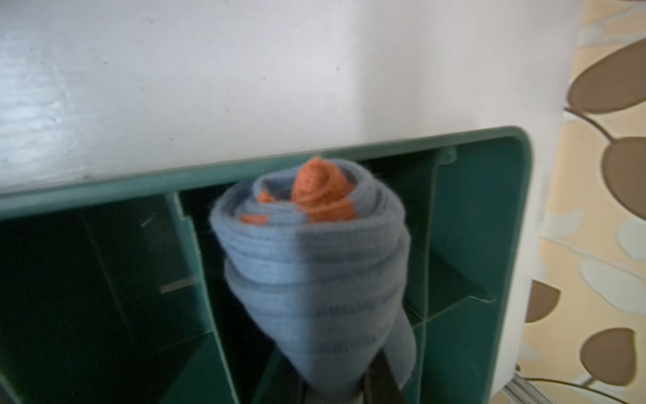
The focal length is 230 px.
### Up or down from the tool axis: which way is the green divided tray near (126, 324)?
Down.

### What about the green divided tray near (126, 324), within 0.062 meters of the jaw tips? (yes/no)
No.

